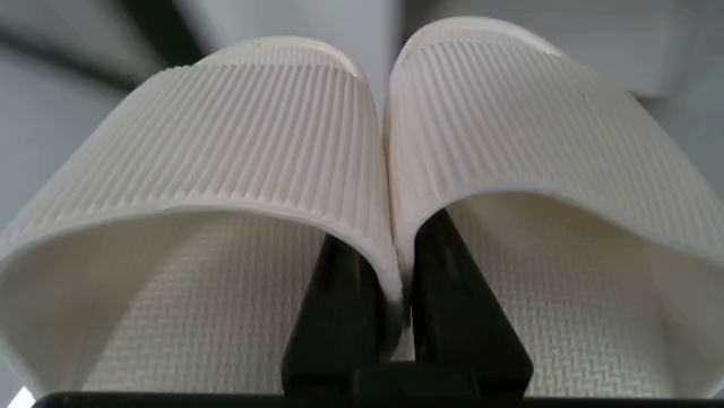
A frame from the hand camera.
Prompt: Please tell me the depth of point 563,25 as seen from the camera.
Options: 20.5 centimeters | 137.6 centimeters | 38.6 centimeters | 72.9 centimeters
Response: 38.6 centimeters

